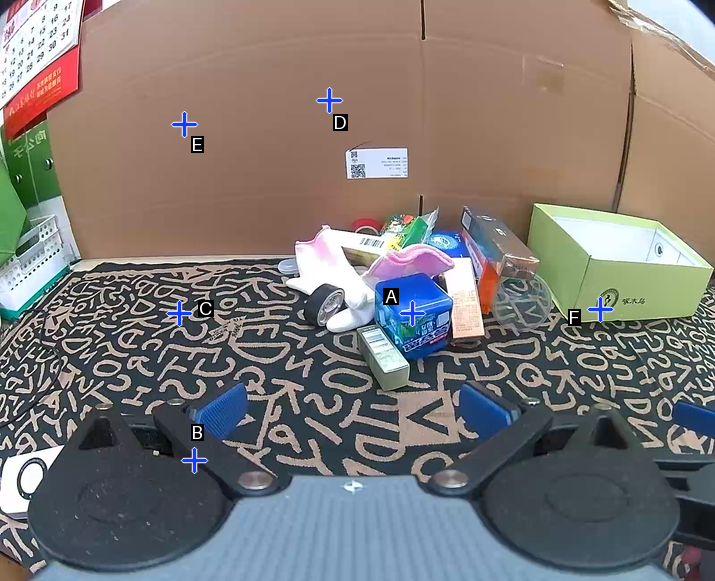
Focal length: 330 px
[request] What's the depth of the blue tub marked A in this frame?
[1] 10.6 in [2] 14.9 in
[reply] 1
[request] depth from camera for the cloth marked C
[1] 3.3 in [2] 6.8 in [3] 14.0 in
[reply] 3
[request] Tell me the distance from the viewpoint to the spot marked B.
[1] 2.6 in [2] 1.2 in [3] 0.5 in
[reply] 1
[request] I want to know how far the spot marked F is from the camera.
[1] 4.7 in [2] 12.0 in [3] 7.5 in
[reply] 2
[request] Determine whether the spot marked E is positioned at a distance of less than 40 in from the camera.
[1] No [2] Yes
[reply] 2
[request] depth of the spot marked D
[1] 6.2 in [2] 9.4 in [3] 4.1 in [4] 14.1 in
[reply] 4
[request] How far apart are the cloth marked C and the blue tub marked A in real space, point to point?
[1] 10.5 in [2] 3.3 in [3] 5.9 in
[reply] 1
